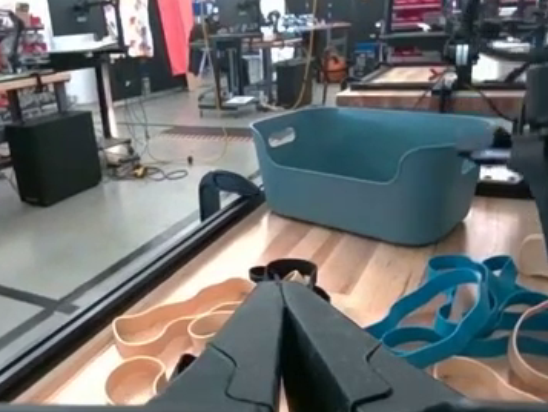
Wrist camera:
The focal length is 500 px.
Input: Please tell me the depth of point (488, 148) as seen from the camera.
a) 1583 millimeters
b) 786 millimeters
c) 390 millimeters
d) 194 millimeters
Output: c) 390 millimeters
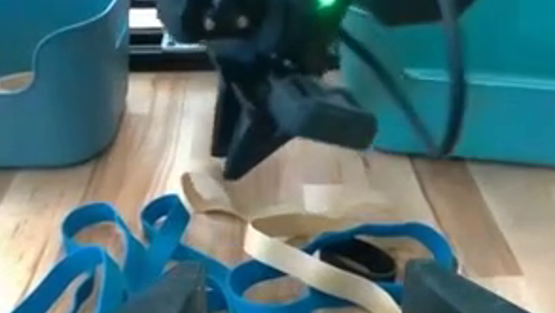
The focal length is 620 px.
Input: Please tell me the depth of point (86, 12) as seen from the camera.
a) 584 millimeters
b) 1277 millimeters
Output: a) 584 millimeters
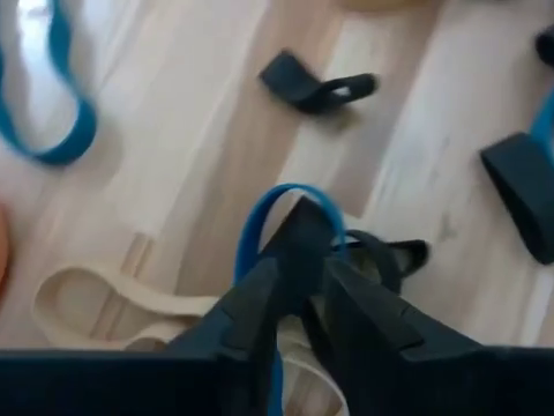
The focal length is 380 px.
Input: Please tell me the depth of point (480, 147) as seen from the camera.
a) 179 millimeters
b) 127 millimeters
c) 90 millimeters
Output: a) 179 millimeters
